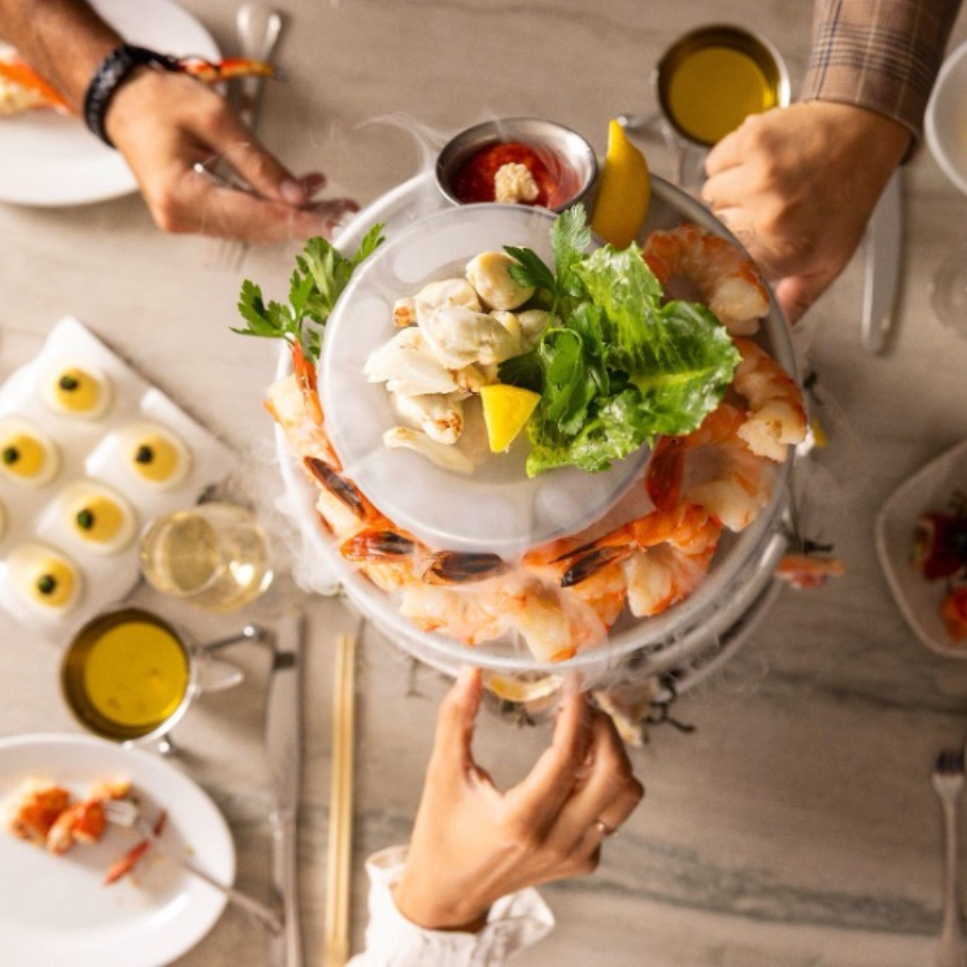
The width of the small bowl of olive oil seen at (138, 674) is 4 inches.
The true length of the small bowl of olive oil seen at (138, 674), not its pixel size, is 6 inches.
